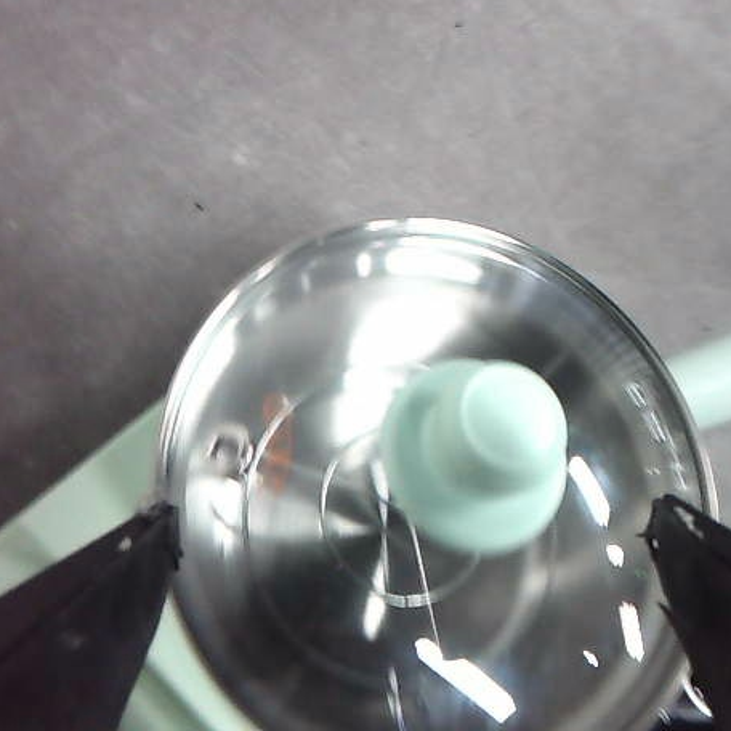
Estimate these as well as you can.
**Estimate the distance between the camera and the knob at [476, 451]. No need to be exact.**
162 millimeters

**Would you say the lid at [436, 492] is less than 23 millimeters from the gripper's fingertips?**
No

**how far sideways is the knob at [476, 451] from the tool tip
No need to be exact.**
Right by 13 millimeters

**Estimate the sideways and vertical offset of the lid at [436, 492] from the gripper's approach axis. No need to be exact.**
Right by 4 millimeters / down by 24 millimeters

